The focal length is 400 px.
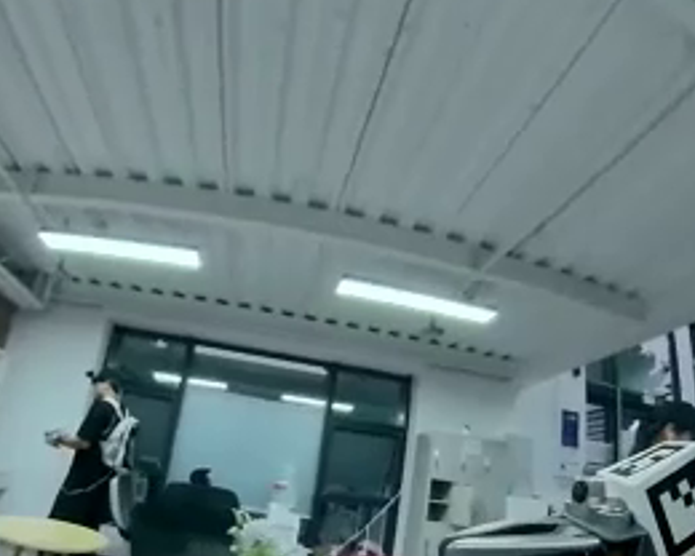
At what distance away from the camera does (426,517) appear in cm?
344.6

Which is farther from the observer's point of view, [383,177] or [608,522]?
[383,177]

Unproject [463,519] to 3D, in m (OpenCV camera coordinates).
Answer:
(1.182, 2.209, 3.365)

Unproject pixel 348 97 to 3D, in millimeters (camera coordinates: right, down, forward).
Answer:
(21, -892, 2033)

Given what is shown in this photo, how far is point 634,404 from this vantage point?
5.539m

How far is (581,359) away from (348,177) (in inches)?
131.02

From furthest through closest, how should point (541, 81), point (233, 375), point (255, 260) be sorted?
1. point (233, 375)
2. point (255, 260)
3. point (541, 81)

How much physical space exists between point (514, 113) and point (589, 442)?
5010 millimetres

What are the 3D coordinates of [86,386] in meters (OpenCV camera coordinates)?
(-2.668, 1.007, 3.522)

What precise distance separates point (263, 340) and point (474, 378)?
255.7 cm

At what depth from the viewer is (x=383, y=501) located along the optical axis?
4.066 metres

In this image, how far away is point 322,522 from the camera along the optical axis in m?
3.770

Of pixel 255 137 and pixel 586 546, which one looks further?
pixel 255 137

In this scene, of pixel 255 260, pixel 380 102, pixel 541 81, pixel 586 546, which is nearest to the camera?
pixel 586 546

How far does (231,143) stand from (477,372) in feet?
12.666

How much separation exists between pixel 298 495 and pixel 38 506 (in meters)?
2.701

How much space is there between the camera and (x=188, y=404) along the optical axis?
4.004m

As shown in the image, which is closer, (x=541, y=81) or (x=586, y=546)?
(x=586, y=546)

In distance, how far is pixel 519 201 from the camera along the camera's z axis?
2.537 meters

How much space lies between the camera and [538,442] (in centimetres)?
457.3

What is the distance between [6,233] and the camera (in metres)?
3.091

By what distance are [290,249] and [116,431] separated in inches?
76.01

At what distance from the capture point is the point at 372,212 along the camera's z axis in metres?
2.803
